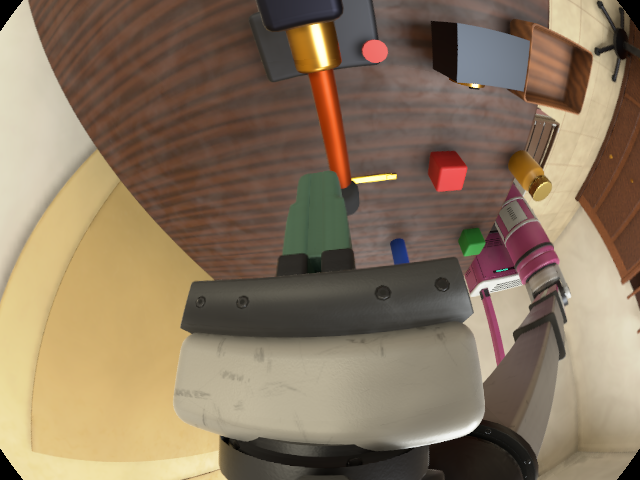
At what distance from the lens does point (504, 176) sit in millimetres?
345

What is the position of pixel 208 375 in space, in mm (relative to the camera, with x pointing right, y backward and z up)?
(-33, -54, -40)

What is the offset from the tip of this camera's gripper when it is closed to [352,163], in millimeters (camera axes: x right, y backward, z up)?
(50, -226, 100)

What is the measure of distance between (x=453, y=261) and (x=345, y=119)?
0.291m

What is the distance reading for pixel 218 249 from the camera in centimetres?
55.2

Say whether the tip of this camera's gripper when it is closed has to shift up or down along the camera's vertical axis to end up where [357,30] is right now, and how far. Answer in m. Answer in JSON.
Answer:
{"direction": "up", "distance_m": 0.189}

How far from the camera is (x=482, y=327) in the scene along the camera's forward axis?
1.924m

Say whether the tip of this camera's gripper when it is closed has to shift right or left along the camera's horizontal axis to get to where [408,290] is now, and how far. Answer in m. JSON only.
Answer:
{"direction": "right", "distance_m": 0.022}

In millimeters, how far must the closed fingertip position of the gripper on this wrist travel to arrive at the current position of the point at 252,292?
75

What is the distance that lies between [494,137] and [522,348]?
329 mm

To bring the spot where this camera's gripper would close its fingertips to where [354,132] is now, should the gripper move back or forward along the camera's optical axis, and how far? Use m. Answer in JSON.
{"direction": "forward", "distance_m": 0.181}

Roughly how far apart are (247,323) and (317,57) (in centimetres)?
14.6

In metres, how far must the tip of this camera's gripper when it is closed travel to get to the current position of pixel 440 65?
0.206

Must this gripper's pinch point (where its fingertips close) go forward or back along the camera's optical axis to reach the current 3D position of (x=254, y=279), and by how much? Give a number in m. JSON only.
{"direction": "back", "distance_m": 0.056}

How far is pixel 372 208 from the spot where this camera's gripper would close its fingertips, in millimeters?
324

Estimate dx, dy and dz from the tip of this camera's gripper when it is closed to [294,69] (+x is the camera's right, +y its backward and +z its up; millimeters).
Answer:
(-30, -71, 161)

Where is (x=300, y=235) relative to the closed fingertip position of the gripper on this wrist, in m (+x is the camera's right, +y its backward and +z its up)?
(-0.010, 0.040, -0.022)

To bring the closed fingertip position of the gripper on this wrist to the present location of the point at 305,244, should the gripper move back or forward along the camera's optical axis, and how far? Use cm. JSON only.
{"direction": "back", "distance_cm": 4.3}

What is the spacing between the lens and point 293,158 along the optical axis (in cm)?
34.8

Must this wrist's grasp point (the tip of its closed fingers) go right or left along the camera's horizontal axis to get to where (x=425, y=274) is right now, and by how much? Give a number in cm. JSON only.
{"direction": "right", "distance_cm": 2.8}
